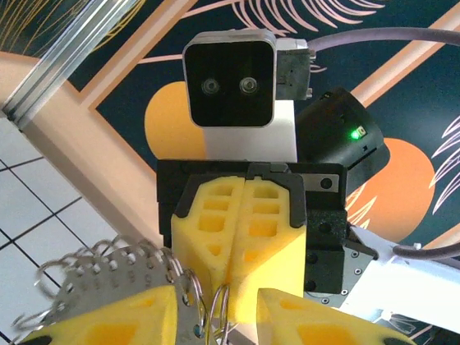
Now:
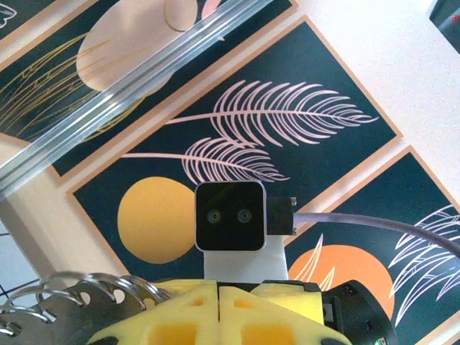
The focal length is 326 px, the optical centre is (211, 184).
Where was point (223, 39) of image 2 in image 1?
out of view
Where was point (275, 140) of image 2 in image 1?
[309, 24]
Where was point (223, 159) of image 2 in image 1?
hidden
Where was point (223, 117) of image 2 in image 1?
[246, 1]
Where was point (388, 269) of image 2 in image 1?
[432, 158]
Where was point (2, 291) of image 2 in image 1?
[51, 213]
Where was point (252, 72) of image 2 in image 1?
out of view
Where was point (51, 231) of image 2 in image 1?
[82, 149]
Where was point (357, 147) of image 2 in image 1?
[409, 21]
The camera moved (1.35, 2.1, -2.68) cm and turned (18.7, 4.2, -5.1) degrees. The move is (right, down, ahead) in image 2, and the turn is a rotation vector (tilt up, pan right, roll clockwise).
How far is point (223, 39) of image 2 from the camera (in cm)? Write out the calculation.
Match in image 1: out of view, so can't triangulate
Depth ~ 68.4 cm
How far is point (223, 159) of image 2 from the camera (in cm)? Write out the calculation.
Match in image 1: hidden, so can't triangulate
Depth ~ 67.3 cm
